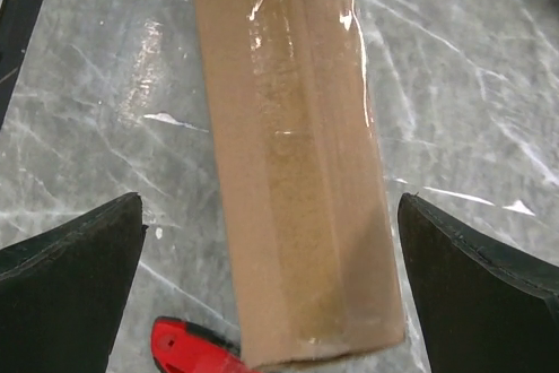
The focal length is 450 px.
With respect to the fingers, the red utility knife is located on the left.
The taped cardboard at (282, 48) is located 2.3 inches from the end effector's fingertips.
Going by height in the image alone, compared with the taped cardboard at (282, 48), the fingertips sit lower.
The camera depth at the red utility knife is 12.2 inches.
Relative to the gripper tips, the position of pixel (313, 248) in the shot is lower.
